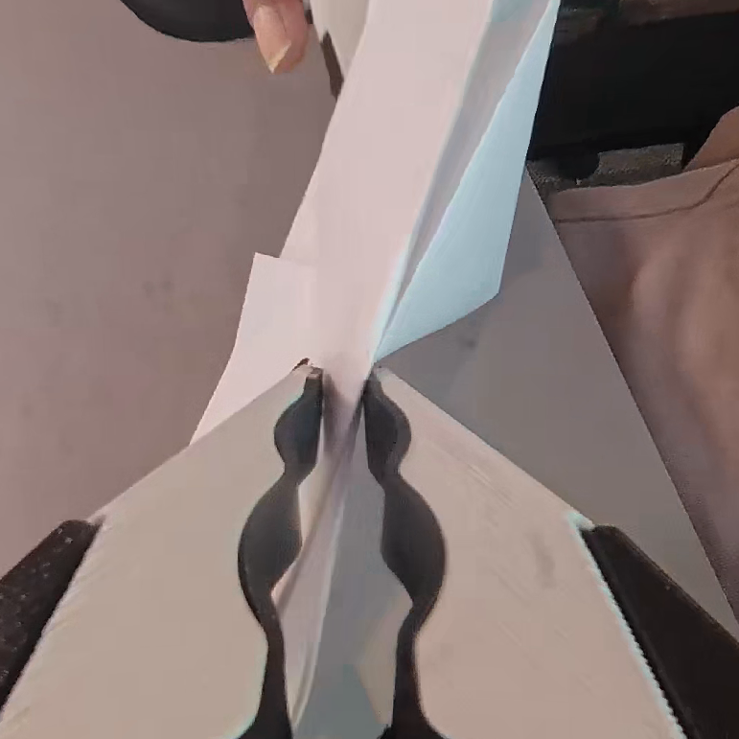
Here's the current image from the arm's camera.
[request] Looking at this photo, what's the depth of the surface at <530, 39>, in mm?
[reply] Maybe 155 mm.
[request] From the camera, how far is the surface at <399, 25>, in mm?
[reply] I'd estimate 155 mm.
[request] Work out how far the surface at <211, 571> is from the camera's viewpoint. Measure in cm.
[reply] Roughly 8.7 cm.
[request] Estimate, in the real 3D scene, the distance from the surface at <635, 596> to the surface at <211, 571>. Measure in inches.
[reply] ~1.9 in
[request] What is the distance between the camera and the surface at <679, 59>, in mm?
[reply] 484 mm from the camera.
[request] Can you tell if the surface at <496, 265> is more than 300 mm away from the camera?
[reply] nope
